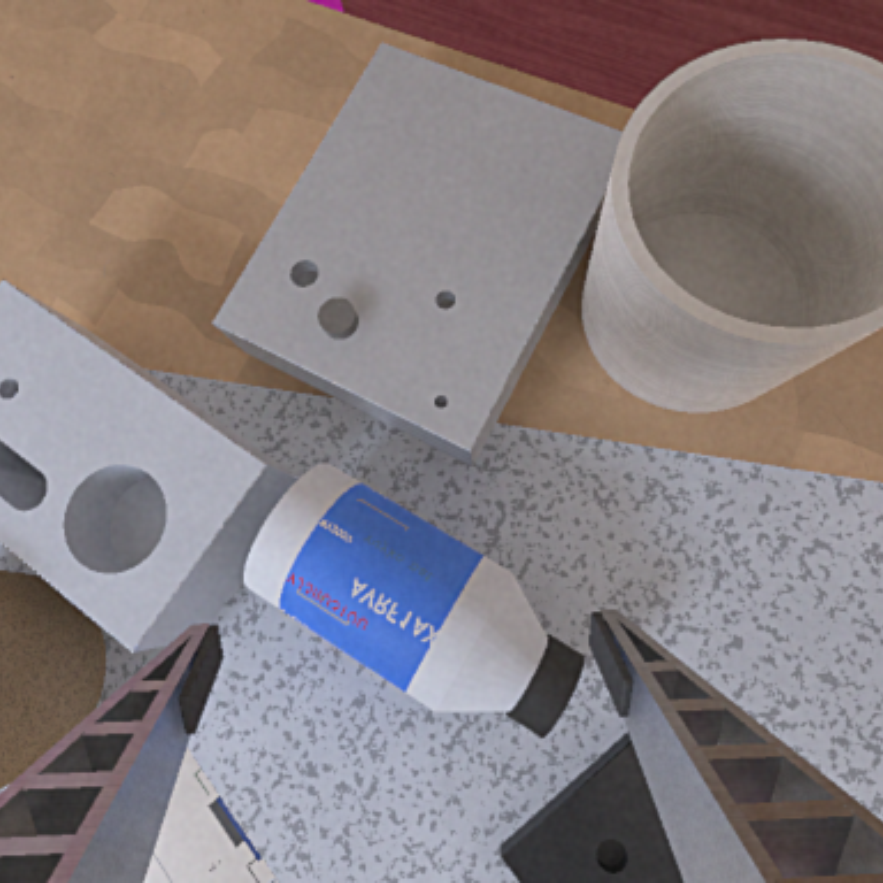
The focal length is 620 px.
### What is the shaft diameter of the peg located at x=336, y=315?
0.014 m

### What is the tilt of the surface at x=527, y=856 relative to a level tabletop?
1°

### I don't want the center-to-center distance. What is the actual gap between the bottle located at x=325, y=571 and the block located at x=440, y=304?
0.027 m

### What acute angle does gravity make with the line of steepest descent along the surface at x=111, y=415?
90°

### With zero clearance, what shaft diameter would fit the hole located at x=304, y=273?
0.011 m

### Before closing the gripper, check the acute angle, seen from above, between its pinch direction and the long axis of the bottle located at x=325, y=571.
33°

